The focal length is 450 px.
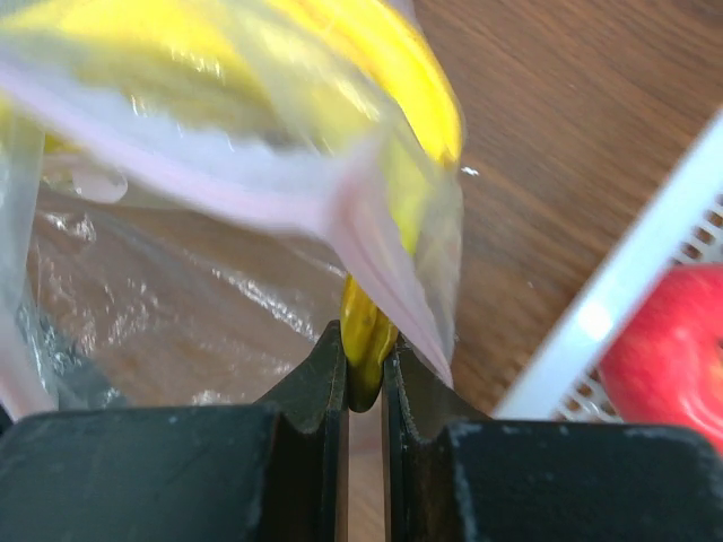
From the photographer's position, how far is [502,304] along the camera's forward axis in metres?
0.23

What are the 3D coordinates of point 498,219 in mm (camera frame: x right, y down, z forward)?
(67, -31, 232)

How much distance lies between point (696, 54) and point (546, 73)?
2.84 inches

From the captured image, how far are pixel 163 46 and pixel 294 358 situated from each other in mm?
200

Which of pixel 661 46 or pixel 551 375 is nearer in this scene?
pixel 551 375

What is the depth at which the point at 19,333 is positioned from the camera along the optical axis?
0.27 meters

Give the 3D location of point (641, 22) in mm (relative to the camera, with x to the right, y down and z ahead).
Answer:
(137, -130, 223)

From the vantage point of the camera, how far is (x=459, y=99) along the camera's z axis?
0.23 metres

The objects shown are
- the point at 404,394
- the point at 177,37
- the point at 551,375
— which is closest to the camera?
the point at 404,394

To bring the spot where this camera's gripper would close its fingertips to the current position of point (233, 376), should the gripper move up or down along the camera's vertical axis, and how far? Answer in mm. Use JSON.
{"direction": "down", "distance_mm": 38}

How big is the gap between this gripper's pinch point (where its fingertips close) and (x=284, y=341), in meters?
0.11

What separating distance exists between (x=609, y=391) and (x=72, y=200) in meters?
0.30

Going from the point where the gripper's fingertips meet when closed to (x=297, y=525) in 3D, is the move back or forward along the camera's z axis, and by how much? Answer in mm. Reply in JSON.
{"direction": "back", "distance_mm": 98}

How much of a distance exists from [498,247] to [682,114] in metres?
0.11

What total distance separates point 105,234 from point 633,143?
0.967 ft

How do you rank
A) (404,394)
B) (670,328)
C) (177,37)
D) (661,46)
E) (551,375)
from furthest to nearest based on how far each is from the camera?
(177,37), (661,46), (670,328), (551,375), (404,394)

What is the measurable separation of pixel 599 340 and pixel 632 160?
13.5cm

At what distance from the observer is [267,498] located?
0.04m

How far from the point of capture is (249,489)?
3.2cm

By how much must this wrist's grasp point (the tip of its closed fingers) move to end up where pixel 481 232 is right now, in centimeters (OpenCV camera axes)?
(6.0, -4.2, 8.4)

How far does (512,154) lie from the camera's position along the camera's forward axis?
23.1cm

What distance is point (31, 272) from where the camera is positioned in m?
0.27

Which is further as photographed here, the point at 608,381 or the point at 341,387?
the point at 608,381

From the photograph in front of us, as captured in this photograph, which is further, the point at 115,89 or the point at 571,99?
the point at 115,89

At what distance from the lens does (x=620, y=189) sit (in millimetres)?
224

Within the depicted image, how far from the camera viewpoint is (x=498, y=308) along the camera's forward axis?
0.761ft

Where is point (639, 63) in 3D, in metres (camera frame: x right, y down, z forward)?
(0.137, -0.109, 0.223)
